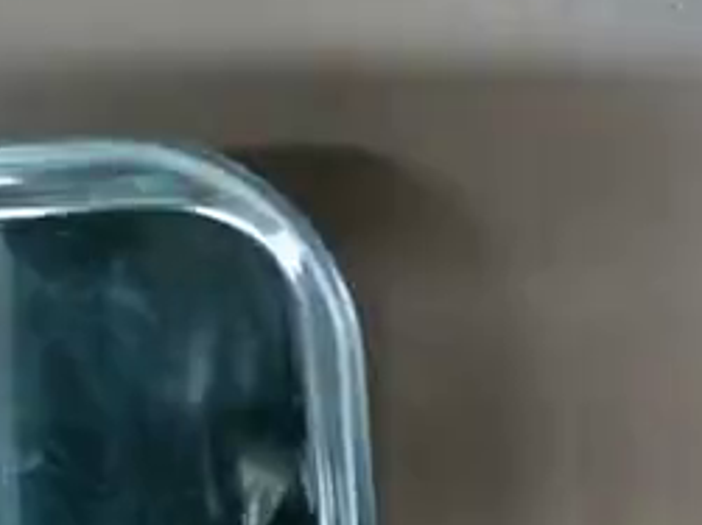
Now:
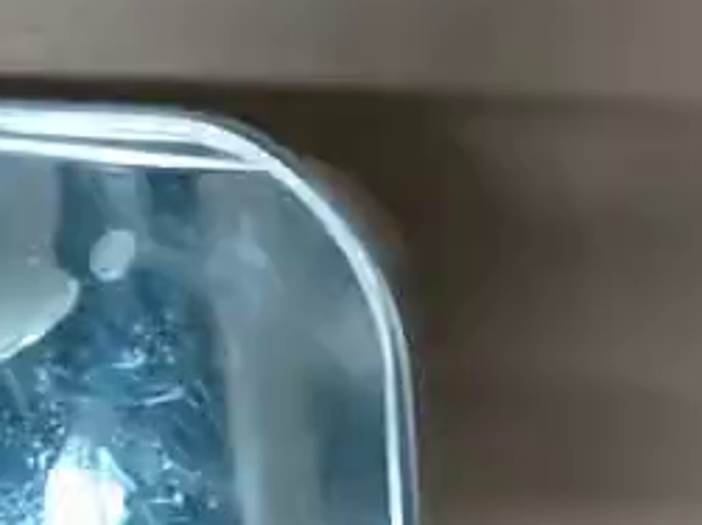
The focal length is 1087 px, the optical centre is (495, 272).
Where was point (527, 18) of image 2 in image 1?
[107, 122]
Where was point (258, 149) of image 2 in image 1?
moved
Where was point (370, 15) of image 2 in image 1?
out of view
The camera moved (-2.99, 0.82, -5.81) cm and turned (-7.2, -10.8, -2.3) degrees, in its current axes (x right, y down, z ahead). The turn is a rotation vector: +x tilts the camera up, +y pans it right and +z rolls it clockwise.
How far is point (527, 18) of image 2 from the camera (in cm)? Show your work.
In image 1: (107, 122)
Lens distortion: small
Without the rotation = (107, 122) rotated by (7.2, 10.8, 2.3) degrees = (328, -21)
Disparity in x = 328 - 527 = -199 px
Pixels from centre = 328 - 495 = -167 px
Depth = (focal length * move right - pixels from centre * move ahead) / disparity = (1087 * (-2.99) - (-167) * (-5.81)) / (-199) = (-3250.13 - 970.27) / (-199) = -4220.4 / (-199) = 21.2 cm
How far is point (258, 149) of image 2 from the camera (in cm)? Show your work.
In image 1: it moved, so can't triangulate
Depth ~ 13.7 cm
